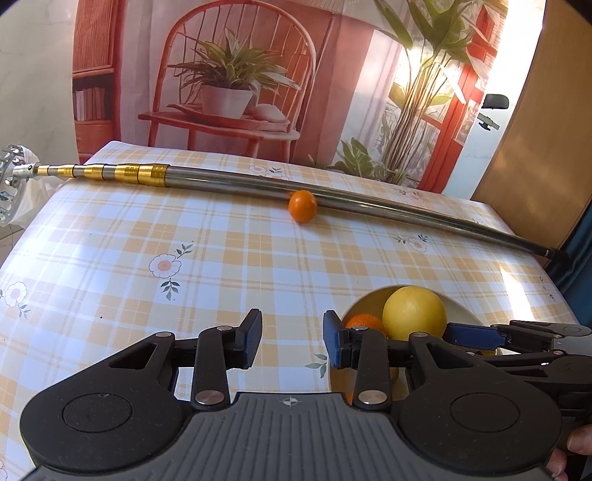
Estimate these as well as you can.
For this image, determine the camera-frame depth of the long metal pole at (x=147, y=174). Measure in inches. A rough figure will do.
12 inches
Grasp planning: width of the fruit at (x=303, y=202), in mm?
33 millimetres
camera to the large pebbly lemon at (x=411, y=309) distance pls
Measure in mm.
197 millimetres
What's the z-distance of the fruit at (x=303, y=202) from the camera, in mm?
322 millimetres
